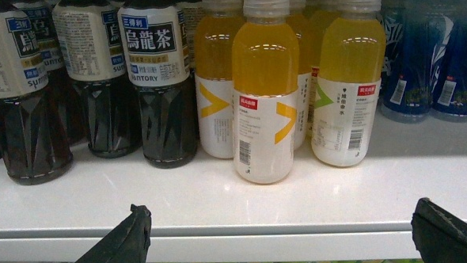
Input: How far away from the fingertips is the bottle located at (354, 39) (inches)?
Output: Distance is 9.8in.
